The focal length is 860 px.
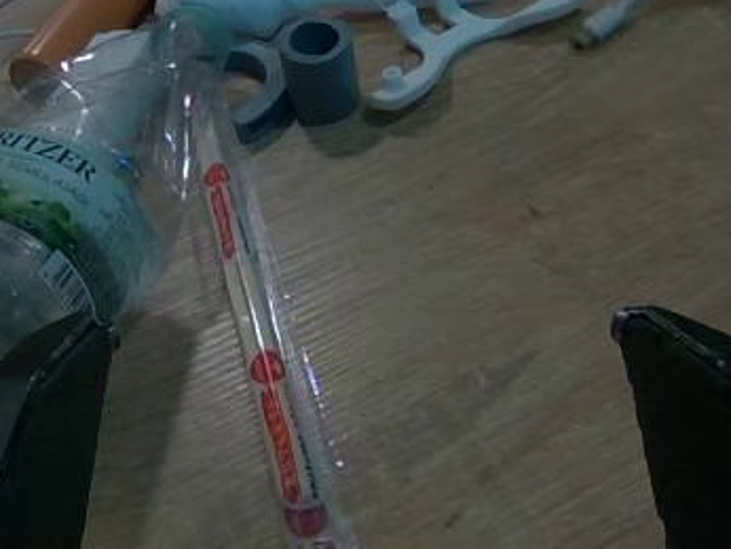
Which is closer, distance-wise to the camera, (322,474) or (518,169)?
(322,474)

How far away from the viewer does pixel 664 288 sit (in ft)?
0.832

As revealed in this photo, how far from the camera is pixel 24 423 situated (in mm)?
79

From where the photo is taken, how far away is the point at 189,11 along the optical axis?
1.153ft

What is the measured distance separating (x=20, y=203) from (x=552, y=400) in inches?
6.01

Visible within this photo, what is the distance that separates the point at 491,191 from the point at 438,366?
0.241ft

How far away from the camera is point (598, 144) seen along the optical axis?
29.9cm

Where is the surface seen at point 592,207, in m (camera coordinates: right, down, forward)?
(0.072, -0.022, 0.279)

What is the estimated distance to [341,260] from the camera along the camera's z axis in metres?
0.280

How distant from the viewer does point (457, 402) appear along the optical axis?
9.36 inches

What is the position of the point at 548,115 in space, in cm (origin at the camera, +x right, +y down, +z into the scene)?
(6.6, -5.8, 31.4)

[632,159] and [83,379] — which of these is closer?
[83,379]

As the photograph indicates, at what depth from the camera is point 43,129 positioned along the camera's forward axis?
25.2 centimetres

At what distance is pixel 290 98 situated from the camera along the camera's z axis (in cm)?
33.4

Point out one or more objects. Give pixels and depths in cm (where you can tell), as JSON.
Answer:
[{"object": "long thin wrapped straw", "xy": [256, 355], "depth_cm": 25.8}, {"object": "crushed clear plastic bottle", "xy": [22, 252]}]

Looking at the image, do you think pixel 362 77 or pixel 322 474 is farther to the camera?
pixel 362 77

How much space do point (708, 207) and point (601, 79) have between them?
0.248 ft

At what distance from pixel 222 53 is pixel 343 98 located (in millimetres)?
66
